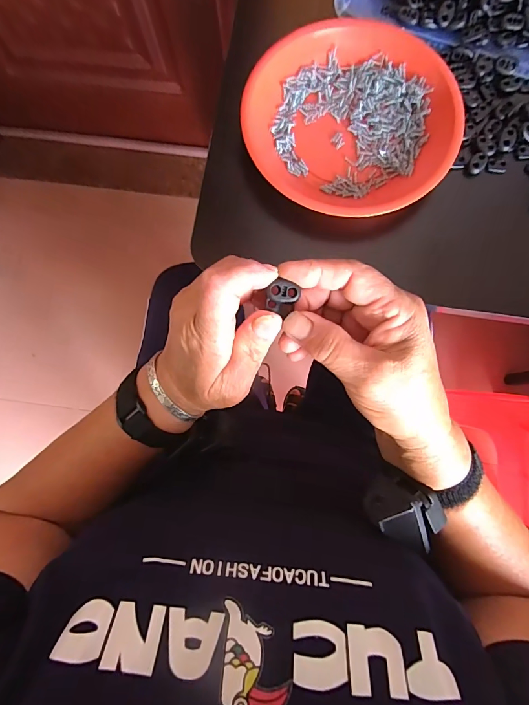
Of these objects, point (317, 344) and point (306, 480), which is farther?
point (306, 480)

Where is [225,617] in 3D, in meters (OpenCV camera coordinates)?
(-0.020, 0.134, 0.183)

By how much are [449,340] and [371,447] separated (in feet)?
2.965

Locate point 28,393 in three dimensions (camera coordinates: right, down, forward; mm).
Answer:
(-732, 128, 1117)

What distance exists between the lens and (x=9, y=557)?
235 millimetres

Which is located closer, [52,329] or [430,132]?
[430,132]

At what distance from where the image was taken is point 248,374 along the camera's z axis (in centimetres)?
22.4

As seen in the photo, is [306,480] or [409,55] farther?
[409,55]

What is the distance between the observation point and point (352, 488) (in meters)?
0.274

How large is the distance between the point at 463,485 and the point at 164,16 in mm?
1034

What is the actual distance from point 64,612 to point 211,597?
0.232 ft

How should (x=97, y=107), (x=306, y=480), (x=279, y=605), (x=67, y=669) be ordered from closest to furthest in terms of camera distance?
(x=67, y=669), (x=279, y=605), (x=306, y=480), (x=97, y=107)

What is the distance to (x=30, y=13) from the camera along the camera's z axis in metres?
0.828

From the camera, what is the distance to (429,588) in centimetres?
20.8

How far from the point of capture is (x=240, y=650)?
173 mm

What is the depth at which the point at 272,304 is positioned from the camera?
0.712ft

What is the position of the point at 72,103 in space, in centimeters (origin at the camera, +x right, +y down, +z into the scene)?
(-57.9, -75.0, 108.1)

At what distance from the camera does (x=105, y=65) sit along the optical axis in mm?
934

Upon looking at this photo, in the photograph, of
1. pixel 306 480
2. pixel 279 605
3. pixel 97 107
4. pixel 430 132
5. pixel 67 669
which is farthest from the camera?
pixel 97 107

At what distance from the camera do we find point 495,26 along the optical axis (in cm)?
34.7

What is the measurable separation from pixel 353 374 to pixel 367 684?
145 mm

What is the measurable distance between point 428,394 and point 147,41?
106.0cm

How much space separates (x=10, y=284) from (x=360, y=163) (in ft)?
3.886
